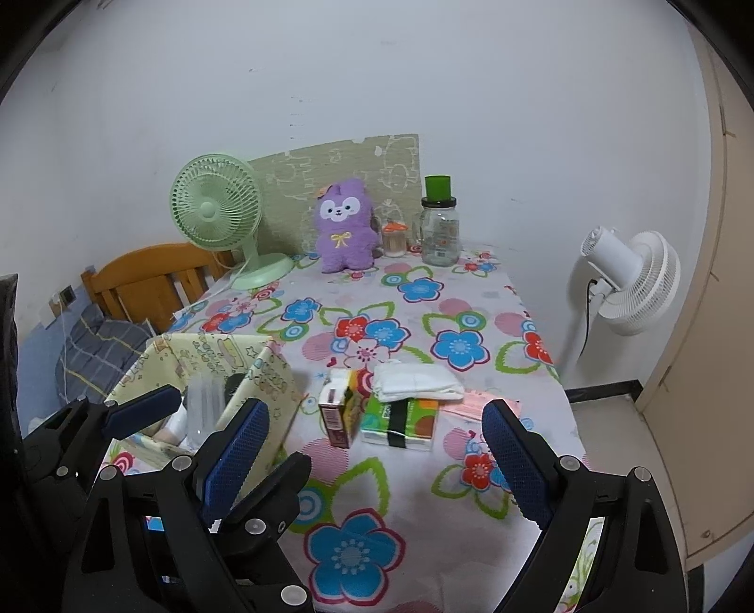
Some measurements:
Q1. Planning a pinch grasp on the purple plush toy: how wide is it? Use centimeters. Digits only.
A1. 11

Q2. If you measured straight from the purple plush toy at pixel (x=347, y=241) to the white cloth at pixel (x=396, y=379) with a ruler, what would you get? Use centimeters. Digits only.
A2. 39

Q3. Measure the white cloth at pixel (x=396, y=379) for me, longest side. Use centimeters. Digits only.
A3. 9

